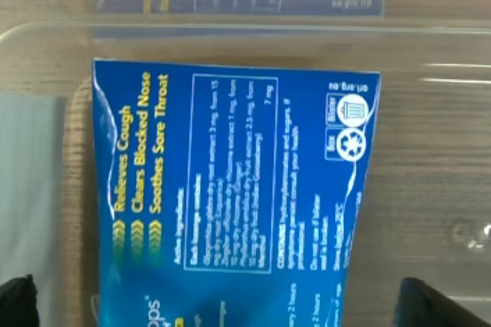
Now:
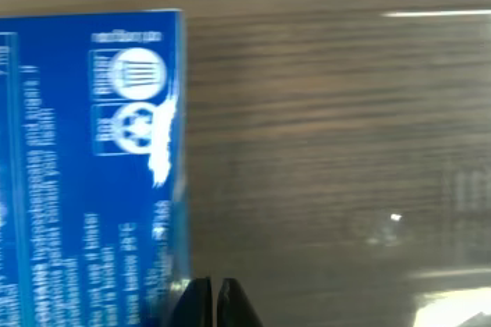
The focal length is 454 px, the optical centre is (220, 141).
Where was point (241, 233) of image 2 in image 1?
[373, 231]
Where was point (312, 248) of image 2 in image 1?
[424, 247]
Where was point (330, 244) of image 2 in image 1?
[437, 245]
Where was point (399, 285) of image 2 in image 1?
[487, 283]
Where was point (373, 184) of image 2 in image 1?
[472, 204]
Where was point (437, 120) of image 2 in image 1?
out of view
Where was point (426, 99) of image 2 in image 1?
out of view
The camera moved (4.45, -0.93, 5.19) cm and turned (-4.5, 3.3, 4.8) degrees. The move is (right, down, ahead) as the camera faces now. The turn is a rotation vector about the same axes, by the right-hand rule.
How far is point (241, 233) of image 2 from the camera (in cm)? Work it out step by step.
In image 1: (373, 231)
Lens distortion: small
With the camera's turn undone = (373, 231) rotated by (4.5, -3.3, -4.8) degrees = (348, 182)
Disparity in x = 348 − 241 = 107 px
Pixels from centre = 348 − 220 = 128 px
Depth = (focal length × move right − pixels from centre × move ahead) / disparity = (454 × 4.45 − 128 × 5.19) / 107 = (2020.3 − 664.32) / 107 = 1355.98 / 107 = 12.7 cm
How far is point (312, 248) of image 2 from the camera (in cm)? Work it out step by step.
In image 1: (424, 247)
Lens distortion: small
With the camera's turn undone = (424, 247) rotated by (4.5, -3.3, -4.8) degrees = (397, 192)
Disparity in x = 397 − 312 = 85 px
Pixels from centre = 397 − 220 = 177 px
Depth = (focal length × move right − pixels from centre × move ahead) / disparity = (454 × 4.45 − 177 × 5.19) / 85 = (2020.3 − 918.63) / 85 = 1101.67 / 85 = 13.0 cm
